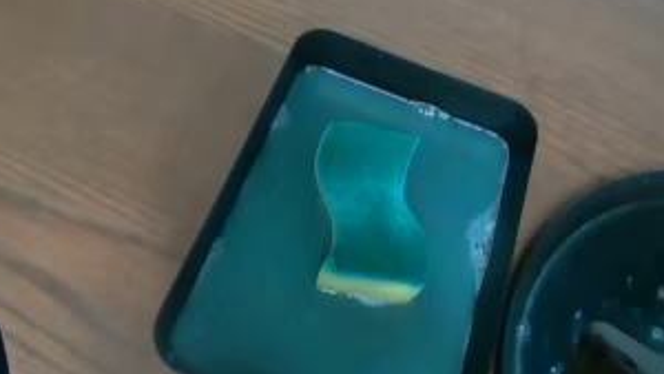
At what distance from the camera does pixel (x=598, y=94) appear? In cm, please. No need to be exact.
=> Roughly 60 cm.
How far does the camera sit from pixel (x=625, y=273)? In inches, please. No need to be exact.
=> Looks like 21 in.
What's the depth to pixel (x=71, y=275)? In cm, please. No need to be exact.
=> Close to 45 cm.
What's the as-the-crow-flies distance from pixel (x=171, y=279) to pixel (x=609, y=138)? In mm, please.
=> Roughly 358 mm.
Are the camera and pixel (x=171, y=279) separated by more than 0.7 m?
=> No.
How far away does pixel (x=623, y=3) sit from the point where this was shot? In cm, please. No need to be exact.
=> Approximately 67 cm.
